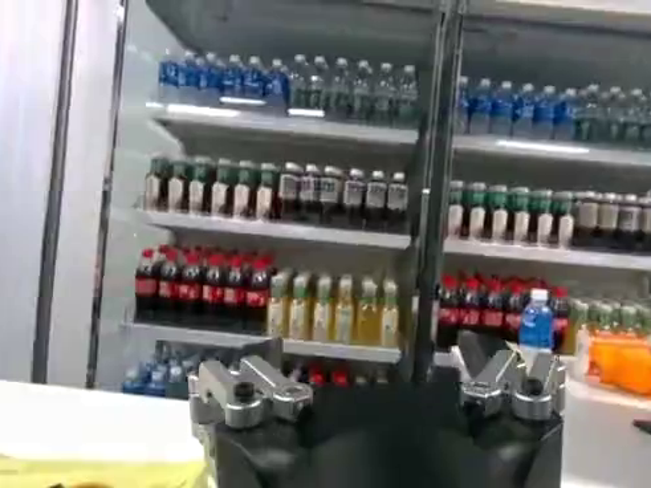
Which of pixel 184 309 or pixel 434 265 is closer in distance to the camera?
pixel 434 265

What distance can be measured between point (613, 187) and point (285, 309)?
4.099 ft

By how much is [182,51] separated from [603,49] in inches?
58.89

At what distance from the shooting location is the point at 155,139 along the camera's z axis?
62.63 inches

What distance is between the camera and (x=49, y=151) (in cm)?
211.8

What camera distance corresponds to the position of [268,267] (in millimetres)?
1458

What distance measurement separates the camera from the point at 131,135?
1.45m

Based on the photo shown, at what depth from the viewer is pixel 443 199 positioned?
4.133 ft

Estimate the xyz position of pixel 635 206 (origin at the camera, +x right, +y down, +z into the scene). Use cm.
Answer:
(102.0, -12.5, 135.3)

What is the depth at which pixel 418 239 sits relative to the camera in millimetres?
1250

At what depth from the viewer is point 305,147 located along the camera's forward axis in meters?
1.65

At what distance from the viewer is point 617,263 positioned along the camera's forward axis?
1.33m

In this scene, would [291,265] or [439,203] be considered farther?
[291,265]

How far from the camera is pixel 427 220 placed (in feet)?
4.09

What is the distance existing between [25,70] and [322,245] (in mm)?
1633

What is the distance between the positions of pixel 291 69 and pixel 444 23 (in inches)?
20.26

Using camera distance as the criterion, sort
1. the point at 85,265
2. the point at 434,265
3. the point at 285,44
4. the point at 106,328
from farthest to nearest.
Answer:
the point at 85,265 → the point at 285,44 → the point at 106,328 → the point at 434,265

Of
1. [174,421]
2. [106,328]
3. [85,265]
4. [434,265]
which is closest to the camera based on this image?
[174,421]

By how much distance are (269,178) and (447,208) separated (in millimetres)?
582

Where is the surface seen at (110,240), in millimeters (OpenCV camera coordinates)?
(-647, -9, 1386)

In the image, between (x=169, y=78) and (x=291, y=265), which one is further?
(x=291, y=265)

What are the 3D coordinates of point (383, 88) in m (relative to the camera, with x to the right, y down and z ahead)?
(0.194, -0.511, 1.440)

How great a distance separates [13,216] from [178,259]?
1.14m
